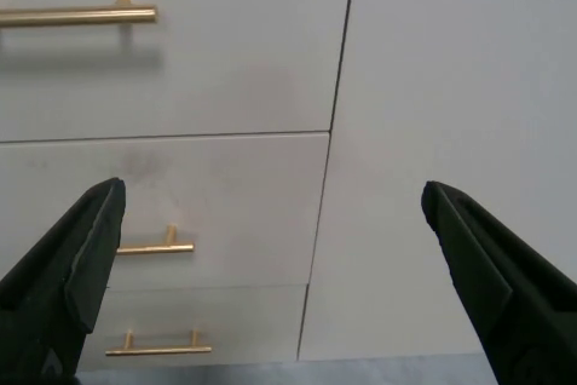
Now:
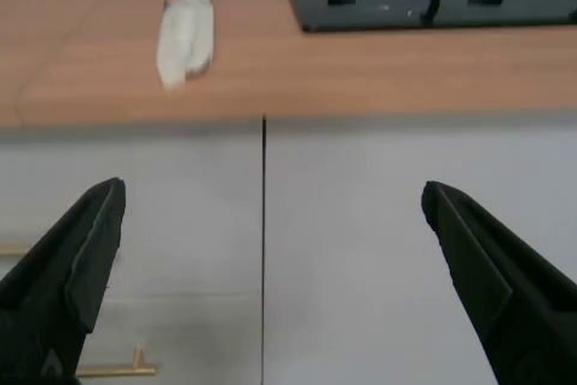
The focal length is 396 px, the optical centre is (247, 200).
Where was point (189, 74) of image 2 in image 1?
out of view
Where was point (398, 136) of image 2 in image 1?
out of view
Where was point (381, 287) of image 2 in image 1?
[468, 166]
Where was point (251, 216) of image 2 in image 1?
[334, 22]
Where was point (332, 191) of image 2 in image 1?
out of view
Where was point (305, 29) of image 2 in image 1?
out of view
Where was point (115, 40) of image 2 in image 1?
out of view
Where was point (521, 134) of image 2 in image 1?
out of view
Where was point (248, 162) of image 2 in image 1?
out of view
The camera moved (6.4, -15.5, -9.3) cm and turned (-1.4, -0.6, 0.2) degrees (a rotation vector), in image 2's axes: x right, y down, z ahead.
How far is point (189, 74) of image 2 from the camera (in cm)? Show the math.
Same point in image 1: out of view, so can't triangulate
Estimated depth ≈ 27.6 cm
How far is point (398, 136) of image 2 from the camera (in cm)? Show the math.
Same point in image 1: out of view, so can't triangulate
Estimated depth ≈ 31.8 cm
